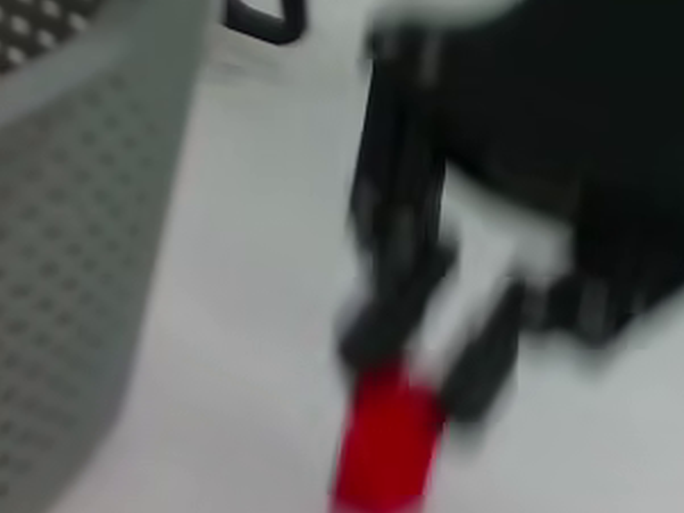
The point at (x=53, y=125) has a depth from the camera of 29 centimeters.
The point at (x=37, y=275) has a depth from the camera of 32 centimeters.
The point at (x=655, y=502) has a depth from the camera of 45 centimeters.
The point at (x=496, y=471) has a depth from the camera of 45 centimeters.
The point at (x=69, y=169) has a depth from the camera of 31 centimeters.
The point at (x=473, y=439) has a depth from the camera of 46 centimeters.
